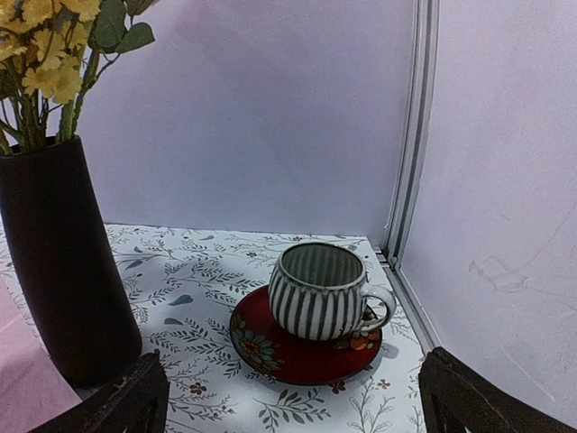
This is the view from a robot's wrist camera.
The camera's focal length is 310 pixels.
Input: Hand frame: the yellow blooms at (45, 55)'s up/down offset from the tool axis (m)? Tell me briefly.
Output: Approximately 0.116 m up.
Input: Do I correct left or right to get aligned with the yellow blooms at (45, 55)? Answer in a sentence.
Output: I'd say left.
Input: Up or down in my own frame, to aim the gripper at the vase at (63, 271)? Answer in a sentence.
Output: In gripper coordinates, the vertical direction toward the vase at (63, 271) is down.
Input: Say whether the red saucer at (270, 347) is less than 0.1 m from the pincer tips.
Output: no
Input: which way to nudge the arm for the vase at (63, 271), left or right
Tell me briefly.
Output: Left, I think.
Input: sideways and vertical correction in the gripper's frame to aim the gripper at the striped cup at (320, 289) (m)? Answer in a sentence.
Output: Move the gripper 0.025 m to the right and 0.081 m down.
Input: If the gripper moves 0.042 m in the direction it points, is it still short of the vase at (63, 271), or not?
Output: yes
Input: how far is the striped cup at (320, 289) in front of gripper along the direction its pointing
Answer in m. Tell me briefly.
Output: About 0.145 m, forward only.
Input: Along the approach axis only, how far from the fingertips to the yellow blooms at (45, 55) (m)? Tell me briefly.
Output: The yellow blooms at (45, 55): 0.075 m.
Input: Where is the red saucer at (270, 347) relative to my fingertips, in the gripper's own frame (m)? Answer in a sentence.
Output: Measured from the fingertips in the end effector's frame, the red saucer at (270, 347) lies 0.020 m to the left, 0.153 m down and 0.141 m forward.
